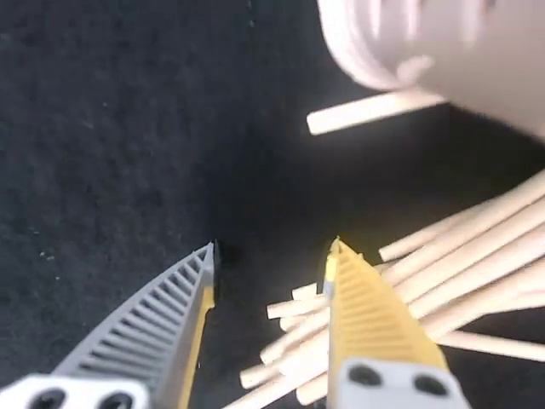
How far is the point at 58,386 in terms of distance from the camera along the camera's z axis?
0.071 m

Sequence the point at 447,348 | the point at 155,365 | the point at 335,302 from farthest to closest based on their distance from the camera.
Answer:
the point at 447,348
the point at 335,302
the point at 155,365

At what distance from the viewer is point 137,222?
139 mm

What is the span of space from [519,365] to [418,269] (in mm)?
72

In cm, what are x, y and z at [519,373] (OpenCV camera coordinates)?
(10.9, 7.4, 16.4)

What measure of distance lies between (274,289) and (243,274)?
0.014m

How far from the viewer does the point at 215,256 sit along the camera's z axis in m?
0.124

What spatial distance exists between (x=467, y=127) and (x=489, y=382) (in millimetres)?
113

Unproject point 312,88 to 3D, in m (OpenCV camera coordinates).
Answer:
(0.016, -0.035, 0.121)

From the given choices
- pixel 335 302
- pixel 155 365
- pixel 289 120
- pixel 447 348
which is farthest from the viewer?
pixel 447 348

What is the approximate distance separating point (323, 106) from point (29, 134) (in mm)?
95

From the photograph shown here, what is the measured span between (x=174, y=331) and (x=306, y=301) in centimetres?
6.9

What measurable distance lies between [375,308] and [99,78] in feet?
0.342

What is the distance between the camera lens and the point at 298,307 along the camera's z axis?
0.491 feet

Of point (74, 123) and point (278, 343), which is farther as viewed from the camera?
point (278, 343)

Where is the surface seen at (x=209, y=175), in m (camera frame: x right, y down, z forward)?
(-0.018, -0.008, 0.132)

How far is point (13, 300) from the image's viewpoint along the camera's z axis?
0.152m

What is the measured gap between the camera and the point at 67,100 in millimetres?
122

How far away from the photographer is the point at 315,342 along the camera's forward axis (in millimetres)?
150

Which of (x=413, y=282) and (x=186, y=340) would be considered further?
(x=413, y=282)

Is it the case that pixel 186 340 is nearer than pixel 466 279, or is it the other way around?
pixel 186 340

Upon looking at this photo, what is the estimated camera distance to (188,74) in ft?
0.392

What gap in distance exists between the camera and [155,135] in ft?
0.416
